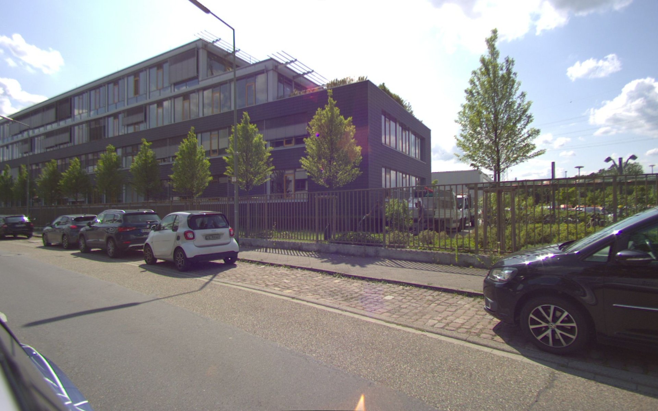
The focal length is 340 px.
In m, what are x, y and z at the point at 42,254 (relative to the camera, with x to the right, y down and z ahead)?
(-11.10, 1.92, 13.50)

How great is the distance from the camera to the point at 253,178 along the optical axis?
1556cm

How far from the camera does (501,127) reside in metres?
8.55

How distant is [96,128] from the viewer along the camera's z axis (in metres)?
40.2

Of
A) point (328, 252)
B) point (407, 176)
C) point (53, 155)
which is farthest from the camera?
point (53, 155)

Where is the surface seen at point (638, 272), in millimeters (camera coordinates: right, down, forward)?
(2900, 615, 3156)

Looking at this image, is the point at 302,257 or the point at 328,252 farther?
the point at 328,252

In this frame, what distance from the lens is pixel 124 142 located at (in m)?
36.1

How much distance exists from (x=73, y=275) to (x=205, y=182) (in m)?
11.3

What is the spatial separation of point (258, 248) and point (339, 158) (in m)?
4.40

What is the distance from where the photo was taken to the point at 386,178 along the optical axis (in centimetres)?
2477

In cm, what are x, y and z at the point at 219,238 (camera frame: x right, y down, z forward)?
(-286, 92, 938)

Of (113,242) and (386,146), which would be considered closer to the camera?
(113,242)

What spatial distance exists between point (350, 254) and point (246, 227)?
513 centimetres

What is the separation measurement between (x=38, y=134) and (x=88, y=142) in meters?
14.2

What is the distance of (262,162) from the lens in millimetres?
16224

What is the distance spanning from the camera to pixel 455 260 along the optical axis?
26.7ft

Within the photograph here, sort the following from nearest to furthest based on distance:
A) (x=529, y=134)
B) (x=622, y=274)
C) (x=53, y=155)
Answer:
1. (x=622, y=274)
2. (x=529, y=134)
3. (x=53, y=155)

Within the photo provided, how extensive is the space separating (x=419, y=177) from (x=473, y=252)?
2380 centimetres

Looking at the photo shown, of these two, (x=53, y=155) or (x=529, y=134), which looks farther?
(x=53, y=155)

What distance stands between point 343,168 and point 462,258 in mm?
5581

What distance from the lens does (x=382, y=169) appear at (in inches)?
949

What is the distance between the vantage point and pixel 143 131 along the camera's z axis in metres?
34.6
